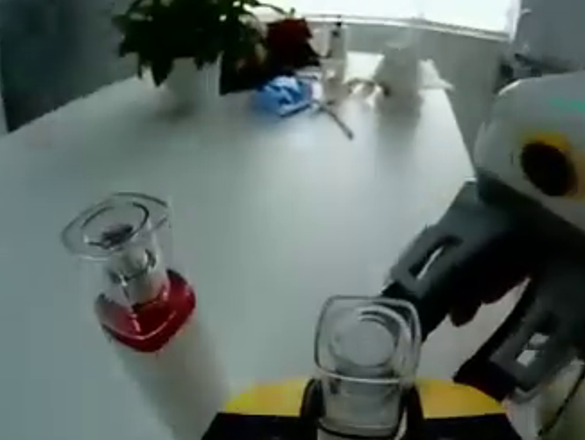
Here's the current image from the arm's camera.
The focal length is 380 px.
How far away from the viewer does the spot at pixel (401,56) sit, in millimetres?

723 mm

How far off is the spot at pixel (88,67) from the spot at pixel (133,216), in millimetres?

2900 mm

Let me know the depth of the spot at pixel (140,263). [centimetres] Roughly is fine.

13 cm

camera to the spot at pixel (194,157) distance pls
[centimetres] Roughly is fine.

60 cm

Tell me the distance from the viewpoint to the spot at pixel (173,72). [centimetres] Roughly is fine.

76 cm

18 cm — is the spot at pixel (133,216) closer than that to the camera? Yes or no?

yes

